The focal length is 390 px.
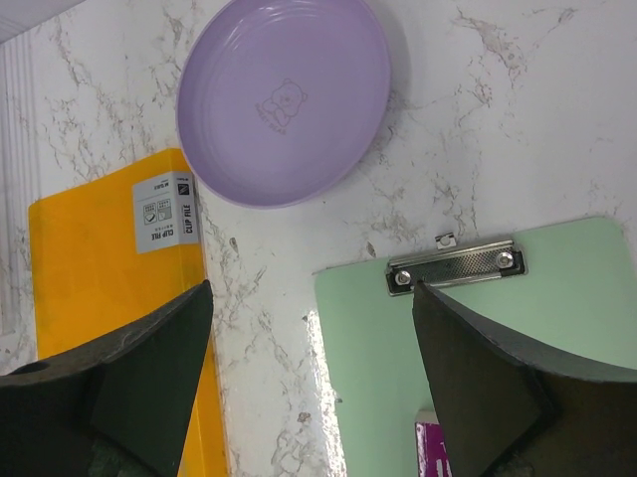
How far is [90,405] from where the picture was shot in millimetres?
69

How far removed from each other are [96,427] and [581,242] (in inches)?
11.44

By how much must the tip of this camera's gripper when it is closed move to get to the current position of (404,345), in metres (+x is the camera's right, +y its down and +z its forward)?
(0.069, 0.060, 0.147)

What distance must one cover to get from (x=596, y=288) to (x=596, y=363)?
222mm

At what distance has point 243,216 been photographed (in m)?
0.357

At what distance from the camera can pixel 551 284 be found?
263 mm

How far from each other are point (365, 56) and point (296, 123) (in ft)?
0.265

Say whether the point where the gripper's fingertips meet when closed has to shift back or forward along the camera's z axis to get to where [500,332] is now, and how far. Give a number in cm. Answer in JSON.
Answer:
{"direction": "back", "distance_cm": 5.4}

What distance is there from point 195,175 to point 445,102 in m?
0.216

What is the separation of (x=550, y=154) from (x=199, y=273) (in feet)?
0.993

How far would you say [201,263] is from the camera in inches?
14.37

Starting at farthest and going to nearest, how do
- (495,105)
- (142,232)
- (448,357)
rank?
(142,232) > (495,105) > (448,357)

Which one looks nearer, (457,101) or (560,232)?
(560,232)

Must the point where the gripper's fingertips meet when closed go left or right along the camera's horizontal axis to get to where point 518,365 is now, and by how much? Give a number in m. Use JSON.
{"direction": "right", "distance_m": 0.040}

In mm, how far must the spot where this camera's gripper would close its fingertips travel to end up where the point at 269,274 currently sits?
199

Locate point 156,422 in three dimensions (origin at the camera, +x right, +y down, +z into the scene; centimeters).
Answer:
(-4.1, 4.7, 9.8)

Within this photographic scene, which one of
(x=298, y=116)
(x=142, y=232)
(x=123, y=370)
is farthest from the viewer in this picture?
(x=142, y=232)

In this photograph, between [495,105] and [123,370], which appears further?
[495,105]

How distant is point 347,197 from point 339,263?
55 millimetres

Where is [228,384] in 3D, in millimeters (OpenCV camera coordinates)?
(-80, 131, 352)

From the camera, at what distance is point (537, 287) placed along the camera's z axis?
26.6 cm

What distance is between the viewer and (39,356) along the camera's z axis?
1.449ft

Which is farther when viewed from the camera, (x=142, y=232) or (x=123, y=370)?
(x=142, y=232)

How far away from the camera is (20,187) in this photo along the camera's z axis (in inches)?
18.69

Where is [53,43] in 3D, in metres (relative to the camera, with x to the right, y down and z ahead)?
(-0.322, -0.240, 0.470)

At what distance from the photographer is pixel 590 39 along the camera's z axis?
267 mm

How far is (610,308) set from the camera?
0.250 metres
